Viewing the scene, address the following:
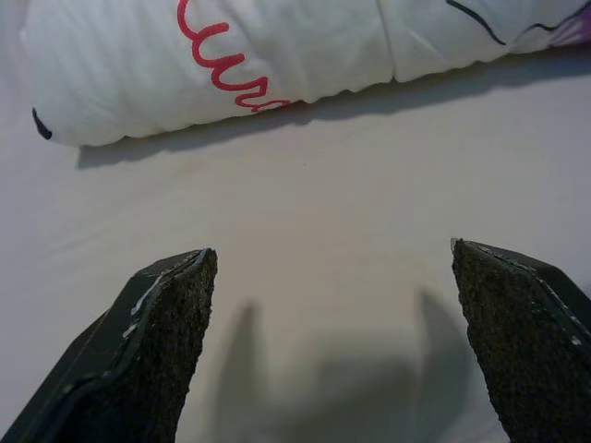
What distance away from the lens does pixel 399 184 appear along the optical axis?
171mm

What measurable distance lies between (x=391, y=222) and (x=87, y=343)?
0.128 metres

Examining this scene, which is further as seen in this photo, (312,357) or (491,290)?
(312,357)

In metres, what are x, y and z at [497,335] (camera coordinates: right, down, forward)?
(0.044, 0.025, 0.081)

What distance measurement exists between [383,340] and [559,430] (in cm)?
8.3

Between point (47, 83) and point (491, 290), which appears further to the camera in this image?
point (47, 83)

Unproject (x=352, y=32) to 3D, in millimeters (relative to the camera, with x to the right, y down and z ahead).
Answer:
(24, -82, 162)

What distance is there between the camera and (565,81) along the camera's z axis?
0.579ft

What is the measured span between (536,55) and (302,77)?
11.9 centimetres

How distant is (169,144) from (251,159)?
0.056 m

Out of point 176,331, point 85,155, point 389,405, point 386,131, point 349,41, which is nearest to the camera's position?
point 176,331

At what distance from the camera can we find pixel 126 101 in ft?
0.631

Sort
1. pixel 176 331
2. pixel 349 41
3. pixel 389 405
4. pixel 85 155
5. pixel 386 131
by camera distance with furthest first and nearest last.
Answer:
pixel 85 155, pixel 386 131, pixel 349 41, pixel 389 405, pixel 176 331

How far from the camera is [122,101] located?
0.631 ft

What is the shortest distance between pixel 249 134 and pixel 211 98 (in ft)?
0.095

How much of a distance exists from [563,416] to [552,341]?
1.2 cm

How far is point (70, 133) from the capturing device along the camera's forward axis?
207 millimetres

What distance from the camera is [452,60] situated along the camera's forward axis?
172 mm

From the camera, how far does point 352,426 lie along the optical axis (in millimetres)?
140

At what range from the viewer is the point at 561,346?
0.061 m

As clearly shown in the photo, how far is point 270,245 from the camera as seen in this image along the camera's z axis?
0.564ft

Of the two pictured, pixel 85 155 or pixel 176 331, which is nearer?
pixel 176 331

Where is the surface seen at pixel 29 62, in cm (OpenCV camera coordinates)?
(-13.3, -7.9, 18.3)
